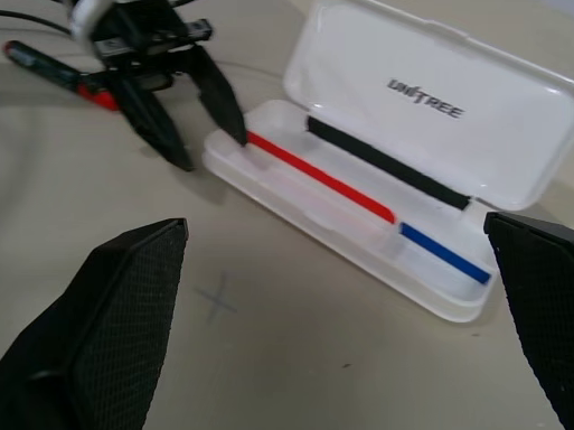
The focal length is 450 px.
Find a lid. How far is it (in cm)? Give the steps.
Location: (473, 115)
Endpoints: (300, 41), (563, 157)
Size in the image = sqrt((563 - 300)^2 + (157 - 41)^2) = 287 px
True size ≈ 19.9 cm
Depth = focal length * true size / size in the image = 450 * 19.9 / 287 = 31.2 cm
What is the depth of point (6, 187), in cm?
27.4
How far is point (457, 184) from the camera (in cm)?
30.9
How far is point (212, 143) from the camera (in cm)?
31.0
